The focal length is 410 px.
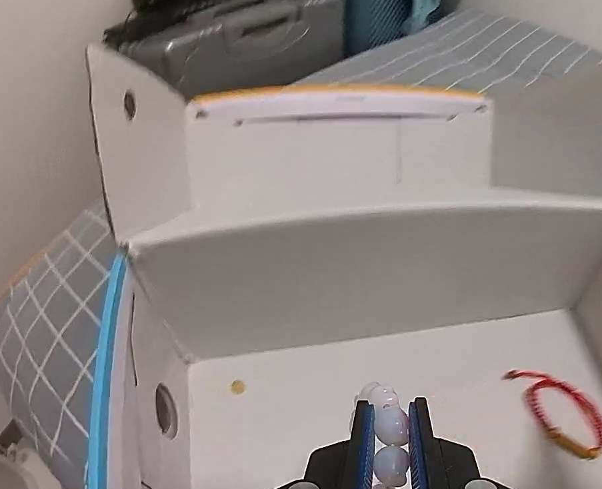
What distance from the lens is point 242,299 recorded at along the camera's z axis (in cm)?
25.1

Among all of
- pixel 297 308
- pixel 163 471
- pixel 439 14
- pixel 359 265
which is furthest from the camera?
pixel 439 14

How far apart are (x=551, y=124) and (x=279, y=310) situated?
30.0 cm

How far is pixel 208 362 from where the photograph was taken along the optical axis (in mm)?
291

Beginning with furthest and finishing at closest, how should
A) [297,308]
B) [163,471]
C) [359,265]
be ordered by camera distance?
[297,308]
[359,265]
[163,471]

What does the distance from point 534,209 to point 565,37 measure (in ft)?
3.41

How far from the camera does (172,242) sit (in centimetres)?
21.3

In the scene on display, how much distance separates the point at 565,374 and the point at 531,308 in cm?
6.3

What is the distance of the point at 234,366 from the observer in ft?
0.94

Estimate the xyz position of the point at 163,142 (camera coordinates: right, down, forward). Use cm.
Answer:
(-11.8, -8.8, 32.9)

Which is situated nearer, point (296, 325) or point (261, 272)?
point (261, 272)

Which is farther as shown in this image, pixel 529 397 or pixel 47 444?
pixel 47 444

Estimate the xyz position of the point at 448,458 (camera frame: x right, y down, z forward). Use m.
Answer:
(0.032, 0.047, 0.078)

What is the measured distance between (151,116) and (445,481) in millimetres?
308

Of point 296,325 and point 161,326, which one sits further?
point 296,325

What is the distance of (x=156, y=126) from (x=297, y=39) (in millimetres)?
539

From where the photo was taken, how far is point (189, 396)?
27.3 cm

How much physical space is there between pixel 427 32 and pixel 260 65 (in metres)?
0.48

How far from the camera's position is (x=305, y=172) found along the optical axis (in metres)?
0.44

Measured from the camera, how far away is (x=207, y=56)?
61.5 centimetres

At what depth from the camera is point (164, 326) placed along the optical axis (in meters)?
0.26

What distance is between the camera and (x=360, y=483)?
0.240 ft

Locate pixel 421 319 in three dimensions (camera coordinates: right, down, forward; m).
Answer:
(0.088, 0.055, 0.289)
